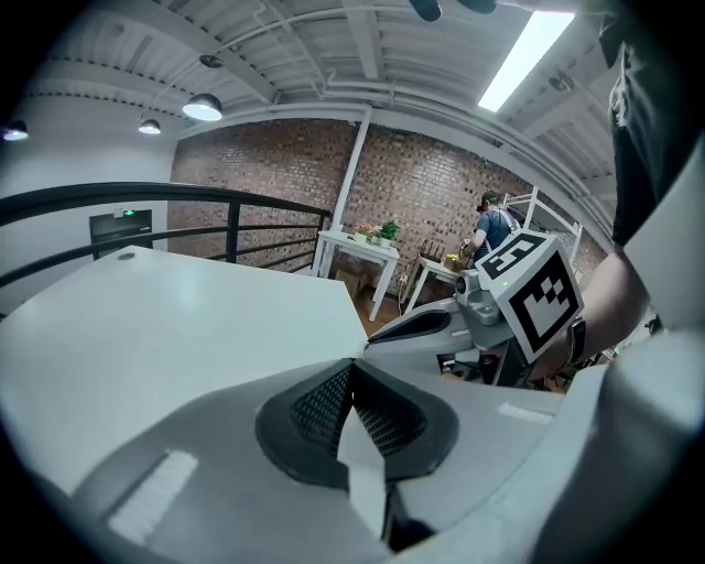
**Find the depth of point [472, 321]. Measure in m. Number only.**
0.12

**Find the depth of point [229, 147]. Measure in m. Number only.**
2.29

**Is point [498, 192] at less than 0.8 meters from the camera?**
No

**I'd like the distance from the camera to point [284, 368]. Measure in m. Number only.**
0.21

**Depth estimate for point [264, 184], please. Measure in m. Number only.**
2.40

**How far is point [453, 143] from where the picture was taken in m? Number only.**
1.68

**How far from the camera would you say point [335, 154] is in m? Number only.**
2.08

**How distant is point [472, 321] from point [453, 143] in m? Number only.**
2.75

